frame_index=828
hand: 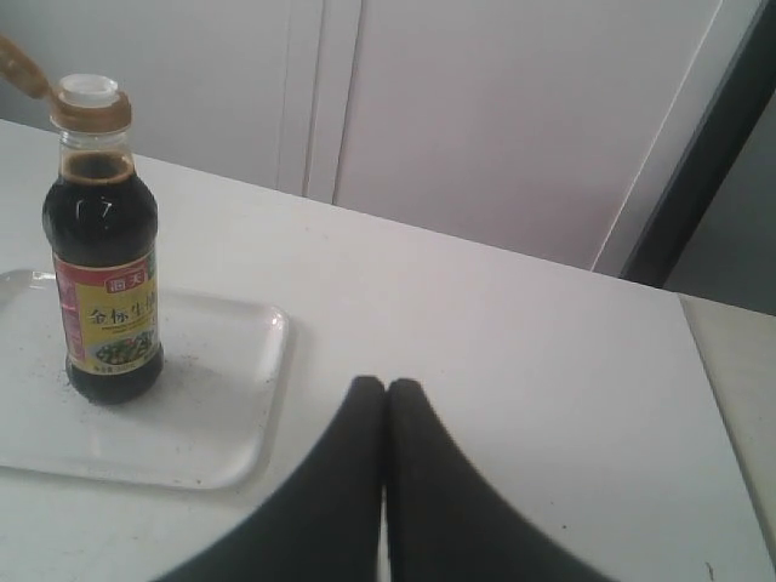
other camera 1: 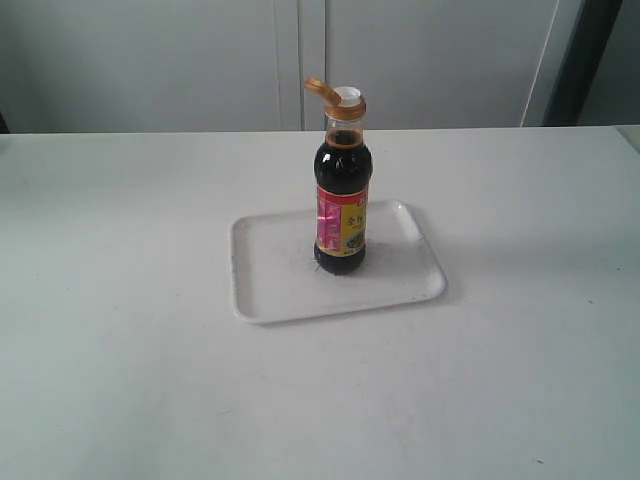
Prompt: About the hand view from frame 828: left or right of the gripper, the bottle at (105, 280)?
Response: Left.

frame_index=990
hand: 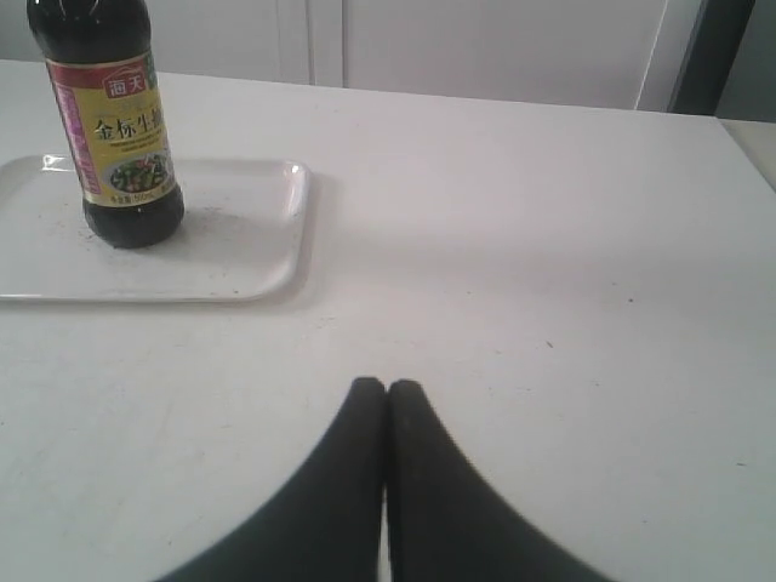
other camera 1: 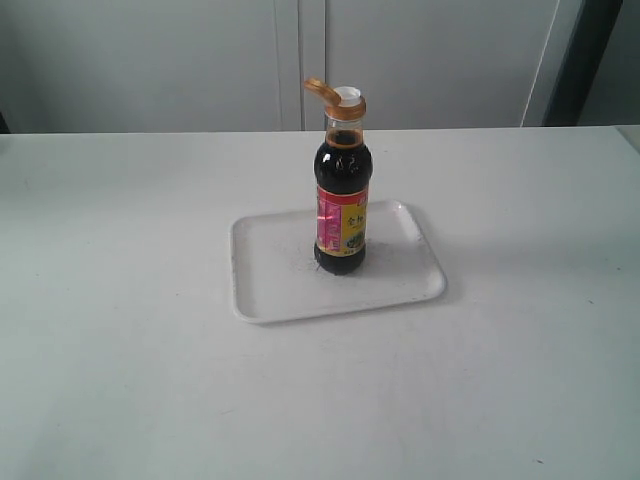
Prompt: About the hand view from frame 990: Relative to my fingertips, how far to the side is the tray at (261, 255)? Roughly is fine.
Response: 9 centimetres left.

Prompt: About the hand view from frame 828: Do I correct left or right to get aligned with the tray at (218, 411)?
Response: Left.

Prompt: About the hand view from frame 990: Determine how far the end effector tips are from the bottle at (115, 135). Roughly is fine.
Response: About 33 centimetres.

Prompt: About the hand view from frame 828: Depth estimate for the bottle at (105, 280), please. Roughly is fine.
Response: About 38 centimetres.

